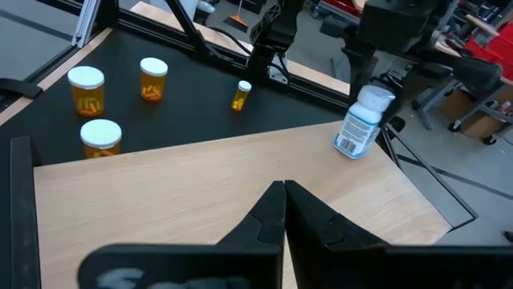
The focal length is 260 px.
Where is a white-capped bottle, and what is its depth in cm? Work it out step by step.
Location: (358, 132)
Opposite edges: (347, 156), (379, 87)
Span in the image = √((379 − 347)² + (156 − 87)²) = 76 px
Real span ≈ 9.0 cm
Depth = focal length × real span / span in the image = 260 × 9.0 / 76 = 30.8 cm
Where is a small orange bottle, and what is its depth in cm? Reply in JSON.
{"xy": [244, 85], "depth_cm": 51.7}
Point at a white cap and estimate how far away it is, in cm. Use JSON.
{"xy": [100, 131], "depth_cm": 33.1}
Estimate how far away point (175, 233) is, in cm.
20.4
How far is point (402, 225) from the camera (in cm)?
30.2
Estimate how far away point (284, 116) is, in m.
0.613
